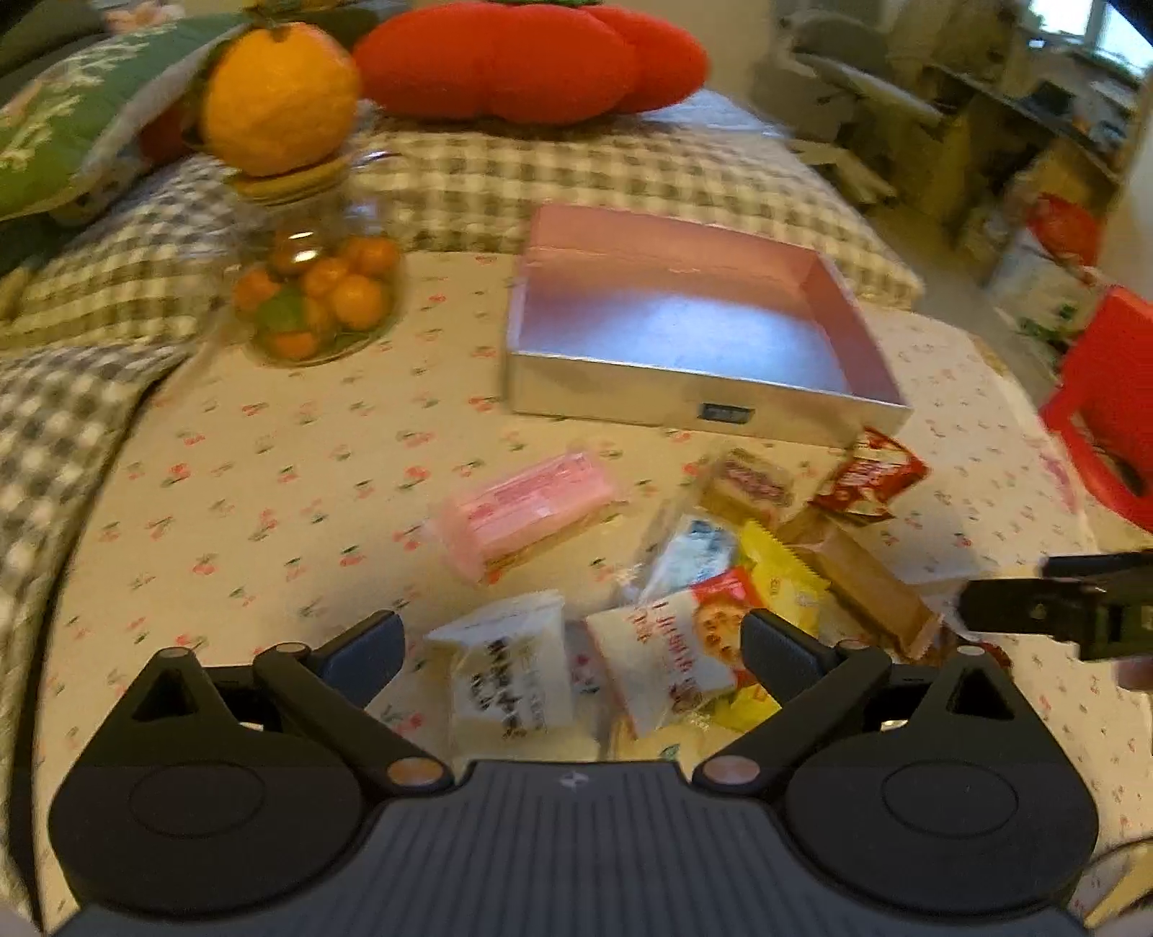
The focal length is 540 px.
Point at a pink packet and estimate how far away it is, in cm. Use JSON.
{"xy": [525, 504], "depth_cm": 24.6}
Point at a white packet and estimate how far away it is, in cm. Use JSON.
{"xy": [508, 678], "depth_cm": 20.7}
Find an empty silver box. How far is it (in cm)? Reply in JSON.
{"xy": [691, 411], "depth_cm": 30.3}
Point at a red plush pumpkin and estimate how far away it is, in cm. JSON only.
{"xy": [525, 61], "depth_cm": 32.9}
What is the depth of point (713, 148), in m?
0.458
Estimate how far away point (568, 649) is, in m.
0.234
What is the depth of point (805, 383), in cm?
35.8
